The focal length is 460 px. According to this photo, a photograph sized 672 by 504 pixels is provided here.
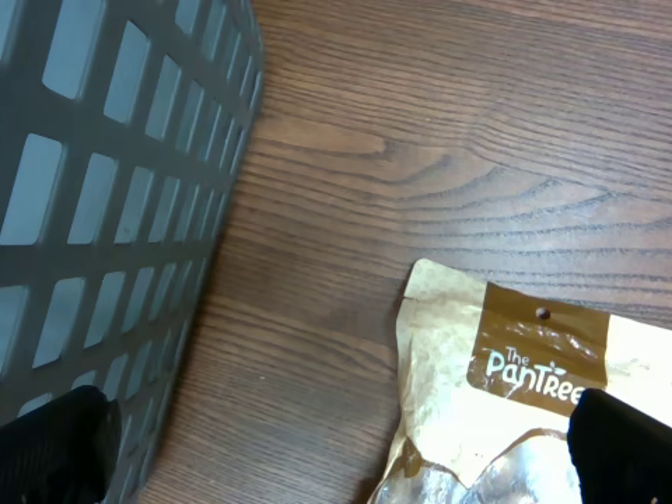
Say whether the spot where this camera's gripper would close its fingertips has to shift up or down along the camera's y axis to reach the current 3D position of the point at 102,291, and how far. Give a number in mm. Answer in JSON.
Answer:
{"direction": "up", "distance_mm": 20}

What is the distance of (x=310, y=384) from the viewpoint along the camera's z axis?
0.286 meters

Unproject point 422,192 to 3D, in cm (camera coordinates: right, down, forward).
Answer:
(5.2, -3.6, 27.6)

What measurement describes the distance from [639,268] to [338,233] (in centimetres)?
17.4

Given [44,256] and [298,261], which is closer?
[44,256]

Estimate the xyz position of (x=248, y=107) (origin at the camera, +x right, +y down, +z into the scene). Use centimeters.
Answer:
(-5.1, -8.4, 26.4)

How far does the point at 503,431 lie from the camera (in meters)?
0.236

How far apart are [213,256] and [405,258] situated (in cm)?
12.2

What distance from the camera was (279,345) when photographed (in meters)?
0.288

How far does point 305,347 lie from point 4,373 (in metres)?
0.182

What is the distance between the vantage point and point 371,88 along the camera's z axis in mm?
279

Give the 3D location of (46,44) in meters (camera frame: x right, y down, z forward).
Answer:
(-0.065, -0.047, 0.101)

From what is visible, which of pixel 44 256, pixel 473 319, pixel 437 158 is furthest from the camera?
pixel 437 158

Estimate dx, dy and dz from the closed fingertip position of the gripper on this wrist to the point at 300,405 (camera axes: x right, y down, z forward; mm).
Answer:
(-20, 63, 191)

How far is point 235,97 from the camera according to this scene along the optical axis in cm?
23.7

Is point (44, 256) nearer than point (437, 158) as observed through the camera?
Yes

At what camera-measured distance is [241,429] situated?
0.292 meters

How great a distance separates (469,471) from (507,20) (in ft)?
0.837

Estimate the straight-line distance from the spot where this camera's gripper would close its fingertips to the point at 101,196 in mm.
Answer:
99

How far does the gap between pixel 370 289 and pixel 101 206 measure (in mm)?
171

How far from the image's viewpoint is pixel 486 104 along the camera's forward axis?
270 millimetres

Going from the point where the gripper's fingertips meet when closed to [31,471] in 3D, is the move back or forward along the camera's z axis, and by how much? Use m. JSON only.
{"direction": "back", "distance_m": 0.025}

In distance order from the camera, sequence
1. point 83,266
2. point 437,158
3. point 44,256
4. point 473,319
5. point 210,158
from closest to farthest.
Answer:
point 44,256 → point 83,266 → point 210,158 → point 473,319 → point 437,158

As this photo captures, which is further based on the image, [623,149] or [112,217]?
[623,149]

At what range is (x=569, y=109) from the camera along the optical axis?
10.40 inches

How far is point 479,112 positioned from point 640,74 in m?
0.091

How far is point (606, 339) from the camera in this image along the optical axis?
248 mm
